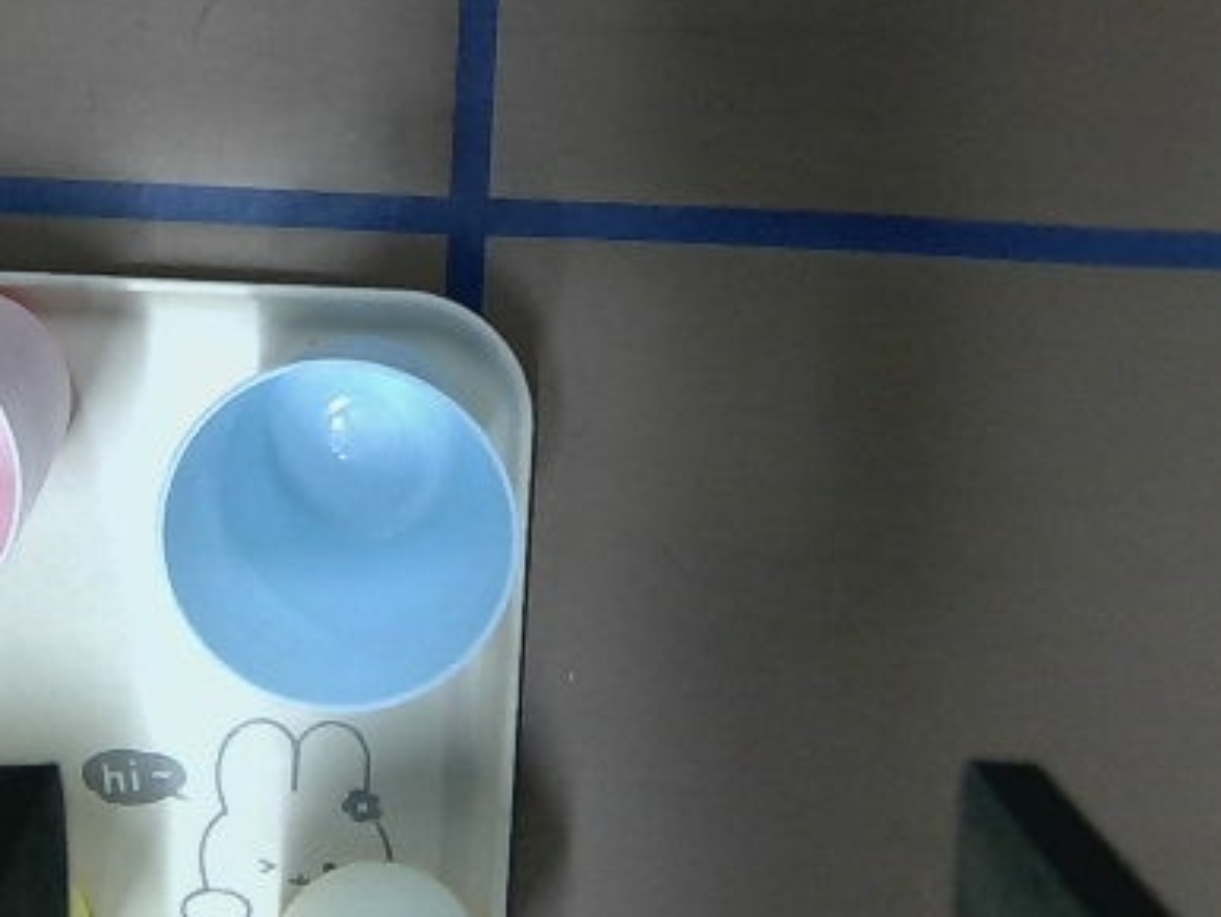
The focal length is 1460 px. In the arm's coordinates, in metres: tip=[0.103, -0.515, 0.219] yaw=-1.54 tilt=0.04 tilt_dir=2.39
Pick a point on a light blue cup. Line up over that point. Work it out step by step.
Light blue cup: at (336, 498)
Spot straight below the gripper: (485, 378)
Offset right in the image ≈ -0.038 m
Offset up in the image ≈ -0.031 m
Image right, in the arm's axes = (cos(yaw), sin(yaw)) = (cos(-1.54), sin(-1.54)) = (0.031, -1.000)
Image up, in the arm's axes = (-sin(yaw), cos(yaw)) = (1.000, 0.031)
Move = offset right × image right + offset up × image up = -0.038 × (0.031, -1.000) + (-0.031) × (1.000, 0.031) = (-0.032, 0.037) m
New position = tip + move = (0.103, -0.515) + (-0.032, 0.037) = (0.071, -0.478) m
Distance to move = √((-0.032)² + 0.037²) = 0.049 m
Already lined up (within 0.02 m)? 0.049 ≥ 0.02, so no
